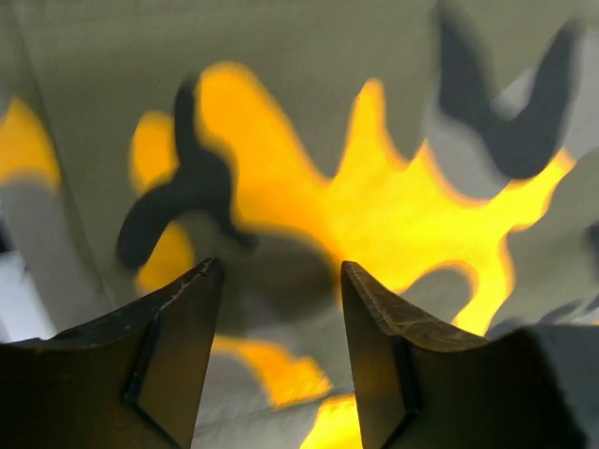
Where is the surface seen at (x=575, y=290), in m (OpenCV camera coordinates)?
(0.140, 0.034, 0.188)

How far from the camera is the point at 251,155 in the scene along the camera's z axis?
134 mm

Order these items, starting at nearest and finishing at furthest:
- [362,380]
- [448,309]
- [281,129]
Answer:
[362,380]
[281,129]
[448,309]

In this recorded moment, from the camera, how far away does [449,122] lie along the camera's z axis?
0.144m

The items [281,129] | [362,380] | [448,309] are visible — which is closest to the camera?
[362,380]

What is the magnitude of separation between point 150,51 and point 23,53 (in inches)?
1.47

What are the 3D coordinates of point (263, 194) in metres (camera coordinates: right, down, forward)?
(-0.014, -0.011, 0.140)

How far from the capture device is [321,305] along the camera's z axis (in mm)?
162

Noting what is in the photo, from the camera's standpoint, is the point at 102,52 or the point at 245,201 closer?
the point at 102,52

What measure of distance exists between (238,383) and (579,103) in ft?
0.619

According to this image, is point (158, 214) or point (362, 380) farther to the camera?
point (158, 214)

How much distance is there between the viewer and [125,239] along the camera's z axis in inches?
5.35

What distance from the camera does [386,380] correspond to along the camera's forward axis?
7.7 centimetres

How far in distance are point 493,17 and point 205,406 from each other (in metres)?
0.198

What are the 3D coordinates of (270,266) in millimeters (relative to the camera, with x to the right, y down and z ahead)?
(-12, 17, 151)

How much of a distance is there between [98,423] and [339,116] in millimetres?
115

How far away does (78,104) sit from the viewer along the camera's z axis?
11.8cm

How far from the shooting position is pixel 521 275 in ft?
0.584

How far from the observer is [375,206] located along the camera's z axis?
0.151 meters

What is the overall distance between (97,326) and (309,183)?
0.287 ft

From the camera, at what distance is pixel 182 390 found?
0.102 meters

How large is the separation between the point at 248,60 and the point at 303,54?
1.9 centimetres

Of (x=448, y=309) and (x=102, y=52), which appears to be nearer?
(x=102, y=52)
